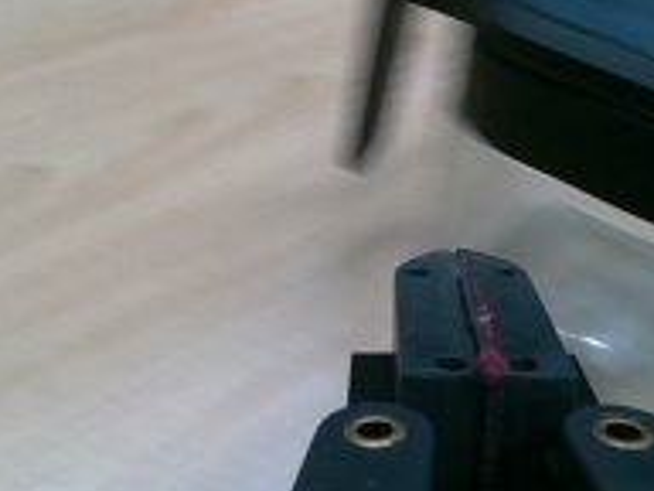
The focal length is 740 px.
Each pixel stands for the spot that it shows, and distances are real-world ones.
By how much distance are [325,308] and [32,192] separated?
0.286 feet

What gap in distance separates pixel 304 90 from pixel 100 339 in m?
0.11

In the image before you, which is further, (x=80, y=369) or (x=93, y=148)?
(x=93, y=148)

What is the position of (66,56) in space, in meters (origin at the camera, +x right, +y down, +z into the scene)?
(-0.084, -0.061, 0.249)

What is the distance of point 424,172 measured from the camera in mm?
212

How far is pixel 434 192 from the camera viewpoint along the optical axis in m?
0.21

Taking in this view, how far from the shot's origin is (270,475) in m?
0.15

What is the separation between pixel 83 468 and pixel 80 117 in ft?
0.38

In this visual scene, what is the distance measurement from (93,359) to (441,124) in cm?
12.3

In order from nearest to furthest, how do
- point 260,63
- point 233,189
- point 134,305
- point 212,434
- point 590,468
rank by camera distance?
point 590,468, point 212,434, point 134,305, point 233,189, point 260,63

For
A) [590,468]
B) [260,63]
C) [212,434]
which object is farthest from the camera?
[260,63]

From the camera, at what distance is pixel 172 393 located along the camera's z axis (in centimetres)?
16.0

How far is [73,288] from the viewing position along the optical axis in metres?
0.18

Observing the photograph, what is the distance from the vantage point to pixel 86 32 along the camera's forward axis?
259mm

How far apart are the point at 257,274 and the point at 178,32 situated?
0.379ft

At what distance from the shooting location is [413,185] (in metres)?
0.21

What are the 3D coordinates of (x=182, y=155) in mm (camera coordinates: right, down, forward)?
(-41, -25, 215)

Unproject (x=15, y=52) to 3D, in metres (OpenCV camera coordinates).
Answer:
(-0.100, -0.062, 0.249)

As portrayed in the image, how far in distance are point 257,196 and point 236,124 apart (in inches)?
1.28

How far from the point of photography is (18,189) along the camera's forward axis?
8.03 inches

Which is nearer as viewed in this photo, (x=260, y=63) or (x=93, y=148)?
(x=93, y=148)

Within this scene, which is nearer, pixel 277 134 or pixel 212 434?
pixel 212 434

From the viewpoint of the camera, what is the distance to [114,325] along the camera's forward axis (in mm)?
172
